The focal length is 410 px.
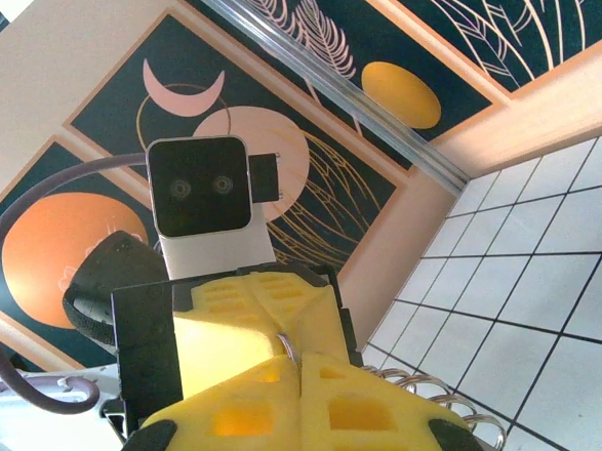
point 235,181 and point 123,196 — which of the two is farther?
point 123,196

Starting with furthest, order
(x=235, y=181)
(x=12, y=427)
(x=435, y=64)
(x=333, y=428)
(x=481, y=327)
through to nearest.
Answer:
(x=435, y=64) → (x=481, y=327) → (x=12, y=427) → (x=235, y=181) → (x=333, y=428)

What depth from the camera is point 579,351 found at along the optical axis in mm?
379

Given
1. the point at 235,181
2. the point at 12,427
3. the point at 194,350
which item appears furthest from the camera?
the point at 12,427

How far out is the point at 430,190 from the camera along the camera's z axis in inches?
35.52

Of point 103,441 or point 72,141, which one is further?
point 72,141

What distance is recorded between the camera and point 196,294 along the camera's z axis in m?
0.139

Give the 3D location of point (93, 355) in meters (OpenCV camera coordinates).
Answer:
(-0.391, 0.245, 0.749)

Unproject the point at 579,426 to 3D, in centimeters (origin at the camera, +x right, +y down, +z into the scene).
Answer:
(22.9, 16.6, 33.5)

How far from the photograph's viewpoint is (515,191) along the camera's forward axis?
668mm

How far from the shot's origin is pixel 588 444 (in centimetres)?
32.1

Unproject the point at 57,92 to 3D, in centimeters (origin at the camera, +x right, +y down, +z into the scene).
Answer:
(-47.7, -26.1, 77.9)

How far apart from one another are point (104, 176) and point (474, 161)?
742mm

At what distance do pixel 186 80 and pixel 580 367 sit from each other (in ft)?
2.621

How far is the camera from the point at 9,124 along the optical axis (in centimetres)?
75.6

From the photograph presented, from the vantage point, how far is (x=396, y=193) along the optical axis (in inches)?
35.04

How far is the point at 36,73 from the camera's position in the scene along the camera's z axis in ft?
2.539

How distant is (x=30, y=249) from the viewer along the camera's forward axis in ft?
2.438

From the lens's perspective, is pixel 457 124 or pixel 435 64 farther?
pixel 457 124

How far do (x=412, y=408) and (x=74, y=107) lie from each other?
893 mm

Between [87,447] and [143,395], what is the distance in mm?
182

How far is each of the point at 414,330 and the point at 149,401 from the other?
56.9cm

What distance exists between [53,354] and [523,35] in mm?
920
